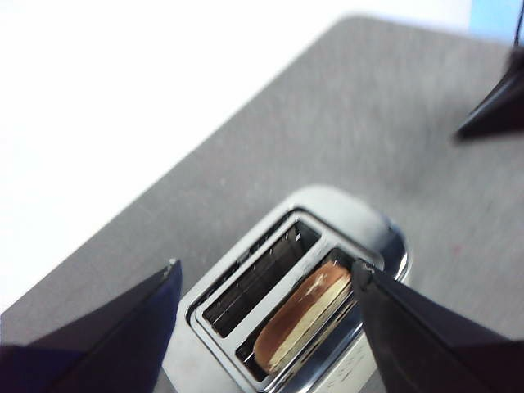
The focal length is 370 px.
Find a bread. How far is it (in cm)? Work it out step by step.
Position in the image: (319, 295)
Edge pixels: (259, 364), (343, 268)
Apparent size = √((343 - 259)² + (364 - 268)²) = 128 px
Real size ≈ 10.2 cm
Distance from the camera = focal length · real size / apparent size = 370 · 10.2 / 128 = 29.5 cm
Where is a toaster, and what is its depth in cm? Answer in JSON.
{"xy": [321, 225], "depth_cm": 39.1}
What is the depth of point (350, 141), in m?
0.706
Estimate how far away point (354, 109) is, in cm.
75.3
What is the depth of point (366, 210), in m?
0.388
